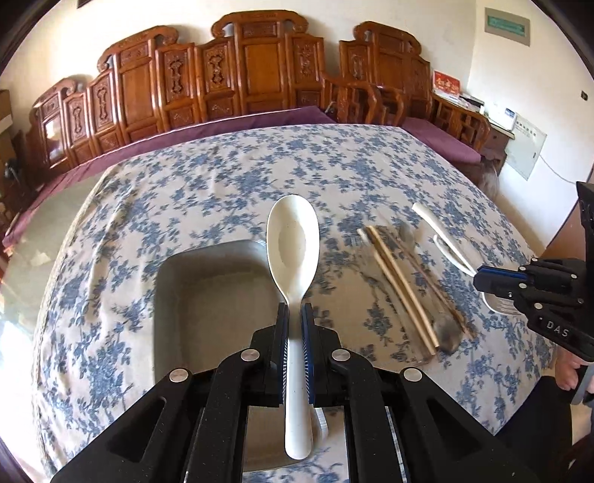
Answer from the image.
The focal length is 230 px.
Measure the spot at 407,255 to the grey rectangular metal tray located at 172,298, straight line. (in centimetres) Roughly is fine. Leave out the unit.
30
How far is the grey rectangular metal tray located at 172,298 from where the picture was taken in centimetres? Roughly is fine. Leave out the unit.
22
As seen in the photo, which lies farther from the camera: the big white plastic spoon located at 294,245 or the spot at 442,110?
spot at 442,110
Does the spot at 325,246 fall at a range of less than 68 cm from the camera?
yep
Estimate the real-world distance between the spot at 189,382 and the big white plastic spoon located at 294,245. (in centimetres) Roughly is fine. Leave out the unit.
11
